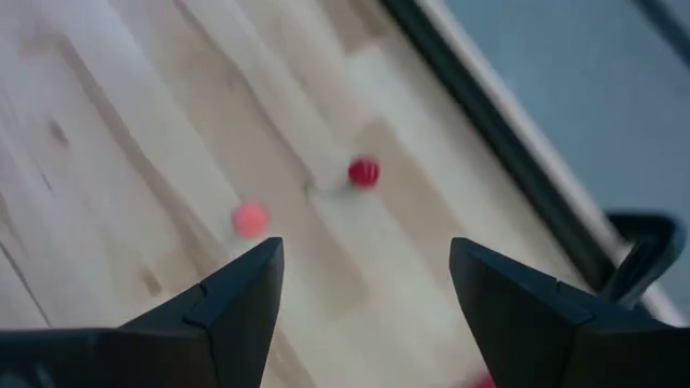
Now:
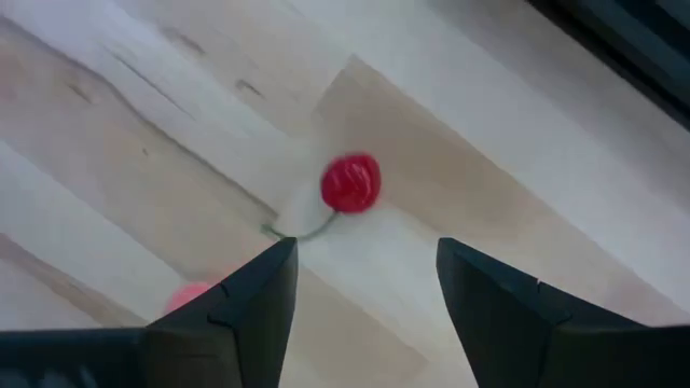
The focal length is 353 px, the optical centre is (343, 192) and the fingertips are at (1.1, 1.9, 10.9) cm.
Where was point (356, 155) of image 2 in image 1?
[372, 161]
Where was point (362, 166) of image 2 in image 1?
[375, 163]
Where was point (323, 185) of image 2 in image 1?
[352, 166]
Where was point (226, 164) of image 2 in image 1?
[297, 143]
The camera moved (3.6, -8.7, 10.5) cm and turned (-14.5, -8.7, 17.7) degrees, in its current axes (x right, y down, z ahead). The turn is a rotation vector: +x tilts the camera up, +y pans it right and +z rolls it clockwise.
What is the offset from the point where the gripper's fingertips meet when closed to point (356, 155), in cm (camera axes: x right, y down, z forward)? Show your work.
Same point in image 1: (372, 161)
Lens distortion: small
With the camera's turn undone = (372, 161) rotated by (14.5, 8.7, -17.7) degrees = (404, 49)
Parallax in y = 49 - 155 = -106 px
Pixels from centre = 49 - 192 = -143 px
Depth = (focal length * move down - pixels from centre * move ahead) / parallax = (353 * (-8.7) - (-143) * 10.5) / (-106) = (-3071.1 - (-1501.5)) / (-106) = -1569.6 / (-106) = 14.8 cm
Right of the camera = (x - centre x) * depth / focal length = (356 - 343) * 14.8 / 353 = 0.5 cm
Down from the camera = (y - centre y) * depth / focal length = (155 - 192) * 14.8 / 353 = -1.6 cm
Offset = (right, down, depth) - fingertips = (0.5, -1.6, 14.8) - (1.1, 1.9, 10.9) = (-0.6, -3.5, 3.9) cm
Is that point where the fingertips would close? no
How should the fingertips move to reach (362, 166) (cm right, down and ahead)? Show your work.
Same point in image 1: (375, 163)
Lens distortion: small
With the camera's turn undone = (375, 163) rotated by (14.5, 8.7, -17.7) degrees = (407, 50)
Parallax in y = 50 - 166 = -116 px
Pixels from centre = 50 - 192 = -142 px
Depth = (focal length * move down - pixels from centre * move ahead) / parallax = (353 * (-8.7) - (-142) * 10.5) / (-116) = (-3071.1 - (-1491)) / (-116) = -1580.1 / (-116) = 13.6 cm
Right of the camera = (x - centre x) * depth / focal length = (362 - 343) * 13.6 / 353 = 0.7 cm
Down from the camera = (y - centre y) * depth / focal length = (166 - 192) * 13.6 / 353 = -1.0 cm
Offset = (right, down, depth) - fingertips = (0.7, -1.0, 13.6) - (1.1, 1.9, 10.9) = (-0.4, -2.9, 2.7) cm
Is that point where the fingertips would close? no
